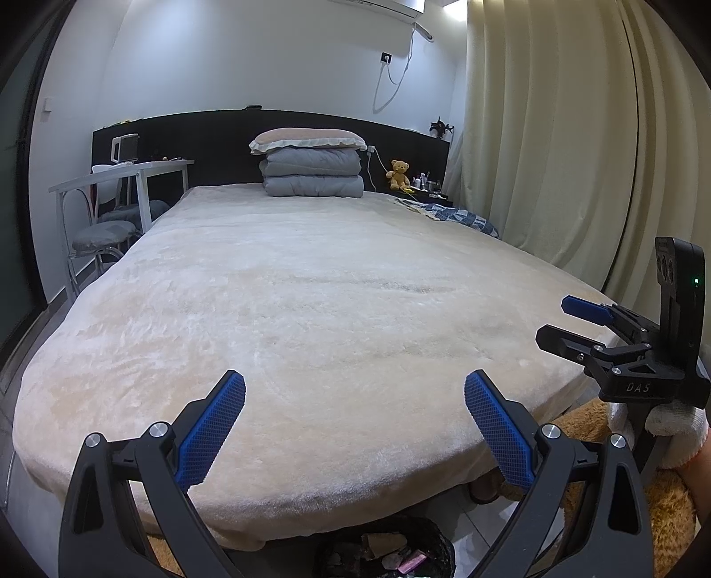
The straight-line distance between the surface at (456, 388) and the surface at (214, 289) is 0.382 metres.
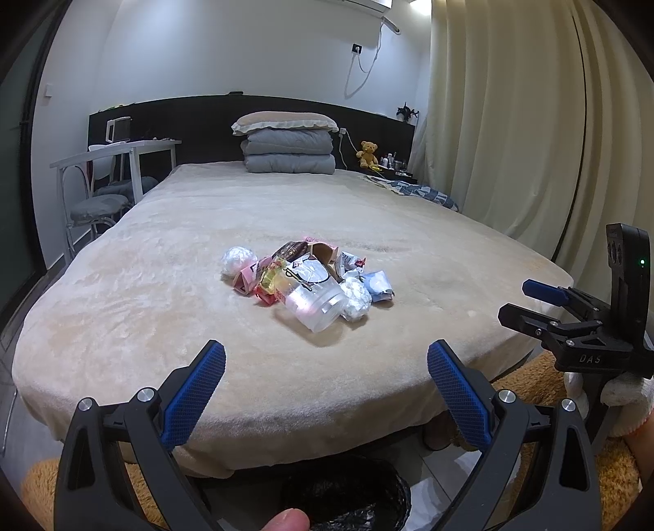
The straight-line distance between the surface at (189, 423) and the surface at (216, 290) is 0.278 metres.
